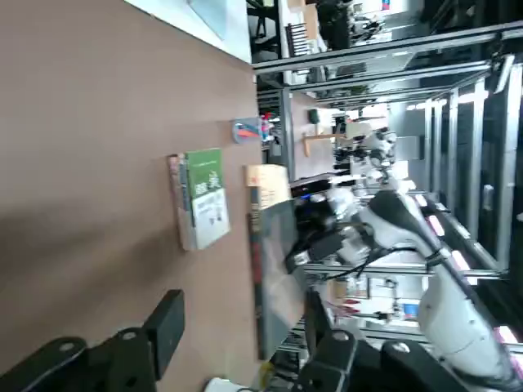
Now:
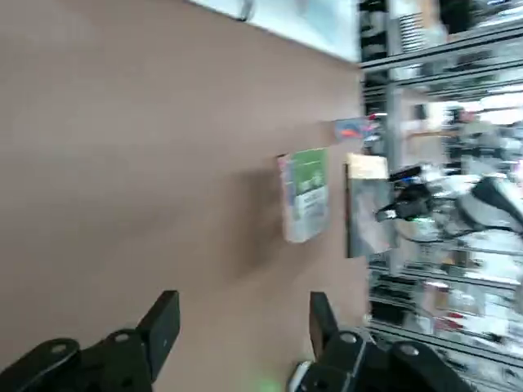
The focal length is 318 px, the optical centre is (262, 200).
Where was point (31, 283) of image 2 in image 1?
out of view
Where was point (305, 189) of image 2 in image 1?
[200, 193]
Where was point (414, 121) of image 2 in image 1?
[307, 125]
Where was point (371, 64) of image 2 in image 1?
[263, 65]
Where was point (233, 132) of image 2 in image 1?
[110, 128]
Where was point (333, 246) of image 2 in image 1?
[236, 250]
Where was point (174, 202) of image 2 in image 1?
[27, 215]
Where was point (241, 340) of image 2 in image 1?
hidden
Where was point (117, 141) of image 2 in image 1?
out of view
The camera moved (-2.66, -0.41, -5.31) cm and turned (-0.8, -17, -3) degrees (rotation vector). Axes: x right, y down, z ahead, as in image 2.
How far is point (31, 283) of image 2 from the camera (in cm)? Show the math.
Same point in image 1: out of view, so can't triangulate
Depth ≈ 37.6 cm
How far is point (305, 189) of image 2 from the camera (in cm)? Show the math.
Same point in image 1: (200, 193)
Lens distortion: small
With the camera's turn undone = (200, 193) rotated by (0.8, 17, 3) degrees = (296, 188)
Shift in x = 296 - 305 = -9 px, too small to triangulate
Depth ≈ 84.3 cm
